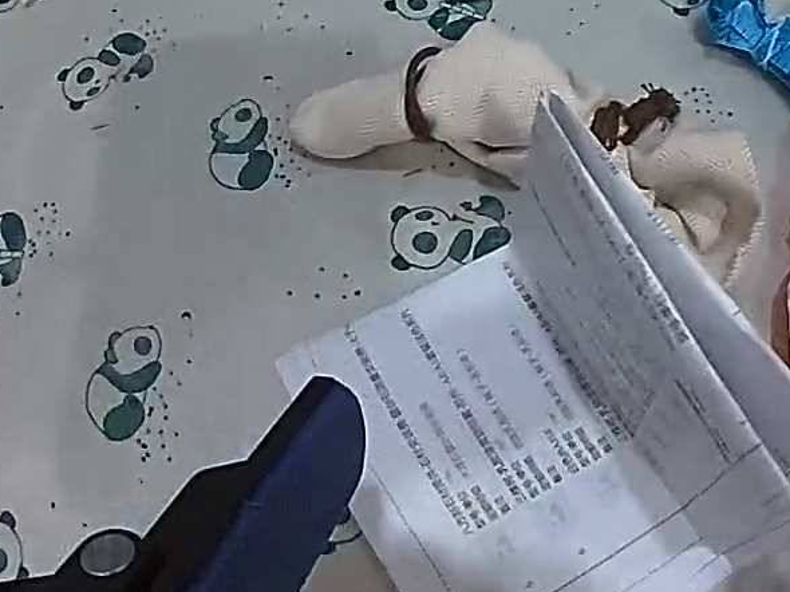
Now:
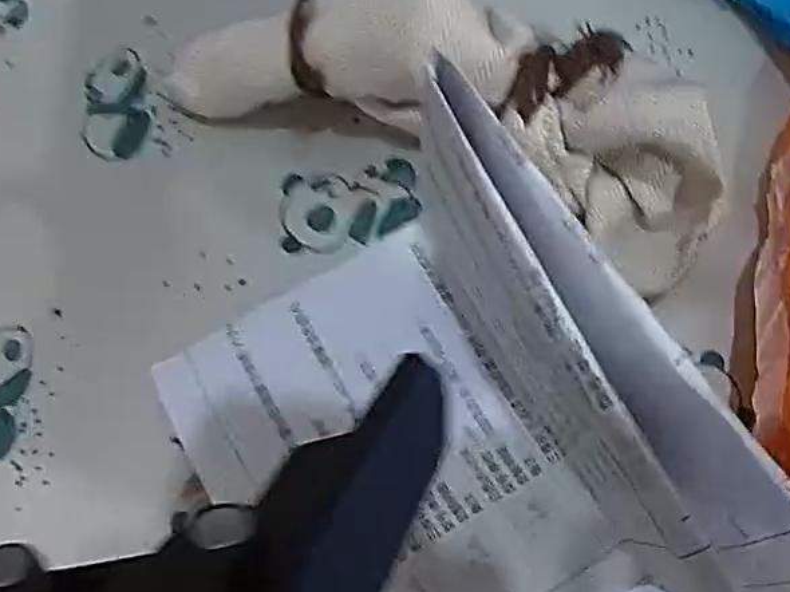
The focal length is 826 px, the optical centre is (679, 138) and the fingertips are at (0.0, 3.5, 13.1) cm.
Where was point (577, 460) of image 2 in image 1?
[643, 439]
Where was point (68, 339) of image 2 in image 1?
[197, 337]
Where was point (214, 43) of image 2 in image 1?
[331, 96]
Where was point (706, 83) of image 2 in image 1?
[747, 133]
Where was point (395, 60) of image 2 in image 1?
[496, 110]
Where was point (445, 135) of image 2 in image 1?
[552, 157]
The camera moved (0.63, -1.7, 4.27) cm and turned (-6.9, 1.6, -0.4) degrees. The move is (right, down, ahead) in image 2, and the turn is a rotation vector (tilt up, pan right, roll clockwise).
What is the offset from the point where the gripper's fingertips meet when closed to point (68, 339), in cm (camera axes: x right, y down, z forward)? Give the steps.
In image 1: (197, 337)
Lens distortion: too large to triangulate
Estimated depth ≈ 14.9 cm
Right of the camera ≈ -14.2 cm
Down from the camera ≈ 4.7 cm
Offset = (right, down, depth) − fingertips = (-14.2, 4.7, 14.9) − (0.0, 3.5, 13.1) = (-14.2, 1.2, 1.8) cm
Between the fingers? no
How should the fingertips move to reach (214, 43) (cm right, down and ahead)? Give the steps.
In image 1: (331, 96)
Lens distortion: too large to triangulate
Estimated depth ≈ 17.6 cm
Right of the camera ≈ -11.2 cm
Down from the camera ≈ -2.3 cm
Offset = (right, down, depth) − fingertips = (-11.2, -2.3, 17.6) − (0.0, 3.5, 13.1) = (-11.2, -5.8, 4.5) cm
Between the fingers? no
